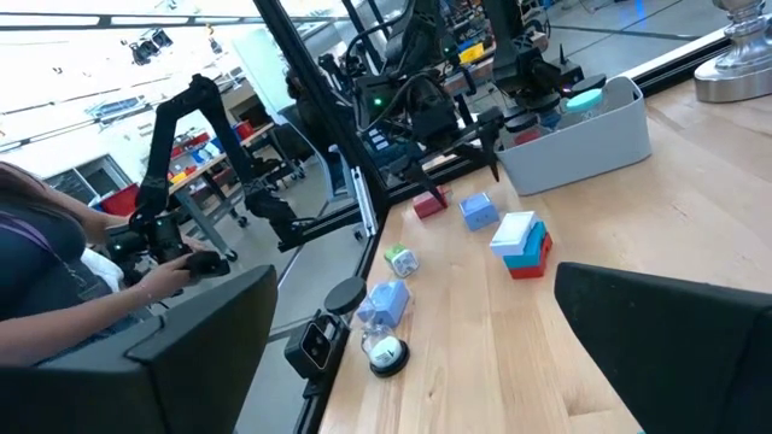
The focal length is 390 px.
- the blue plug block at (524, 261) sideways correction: 5 inches right.
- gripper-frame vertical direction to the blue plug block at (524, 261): Down.
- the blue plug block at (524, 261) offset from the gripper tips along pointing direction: 11 inches.
